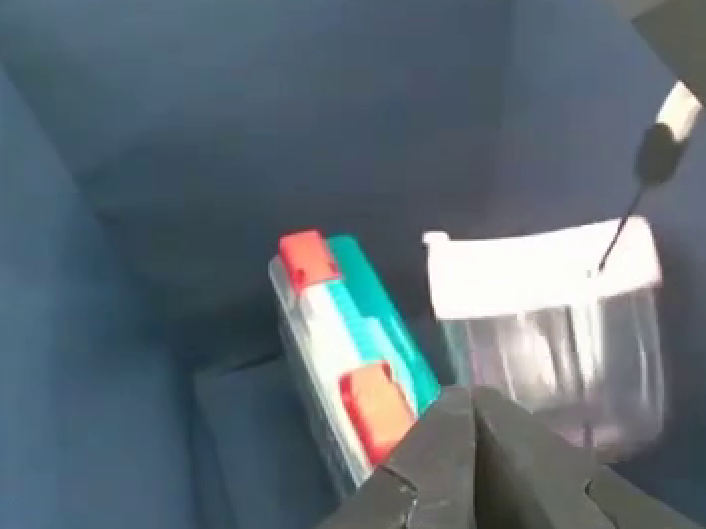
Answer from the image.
Along the camera's viewing axis, point column 607, row 492 is 7cm out.
Looking through the camera, point column 404, row 120 is about 34cm away.
Measured from the camera, point column 494, row 54 is 33cm away.
In terms of distance to the camera, between point column 701, row 271 and point column 96, row 142 the larger belongs to point column 96, row 142.
Relative to the camera, point column 311, row 114 sits at a depth of 33cm.
